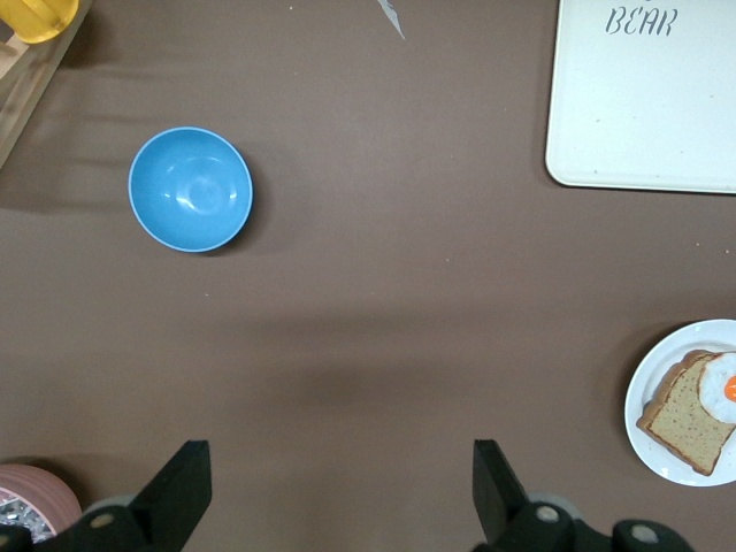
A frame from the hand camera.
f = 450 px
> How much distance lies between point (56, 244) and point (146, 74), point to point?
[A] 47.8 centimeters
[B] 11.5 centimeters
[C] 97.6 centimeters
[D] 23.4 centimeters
D
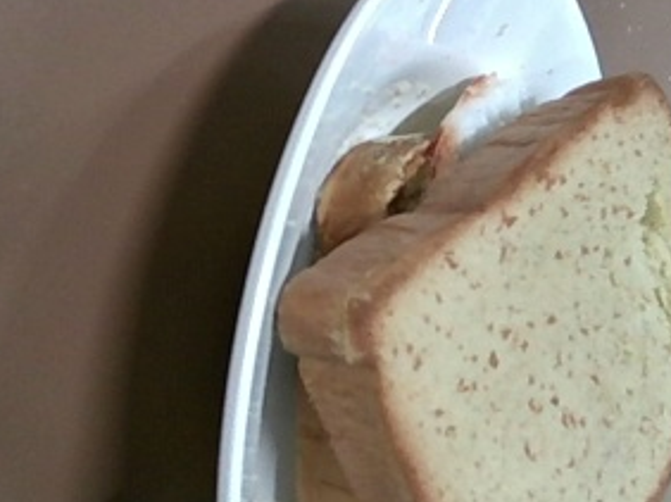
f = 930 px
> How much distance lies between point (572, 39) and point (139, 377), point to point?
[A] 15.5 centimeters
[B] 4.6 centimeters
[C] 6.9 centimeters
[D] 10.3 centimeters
A
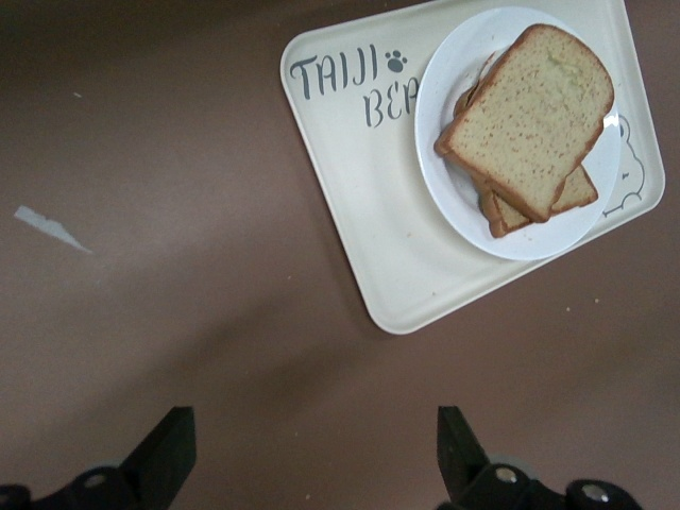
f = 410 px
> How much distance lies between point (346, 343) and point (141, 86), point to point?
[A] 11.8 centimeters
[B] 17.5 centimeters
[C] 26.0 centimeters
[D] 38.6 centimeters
C
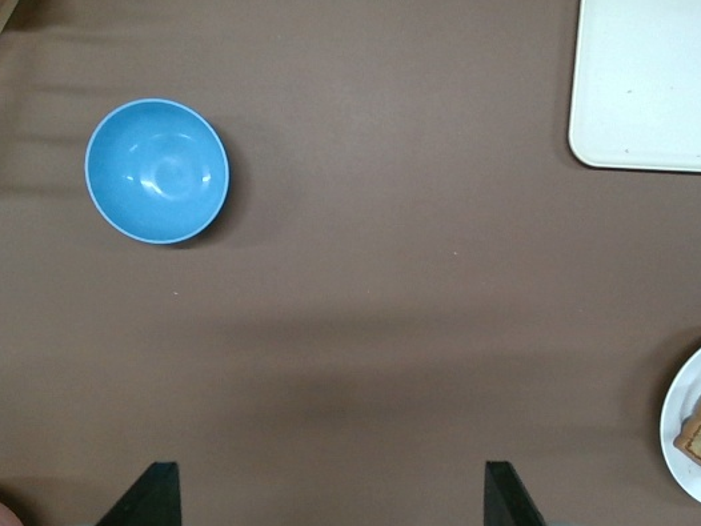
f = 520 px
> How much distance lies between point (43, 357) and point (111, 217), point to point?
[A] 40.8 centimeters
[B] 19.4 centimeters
B
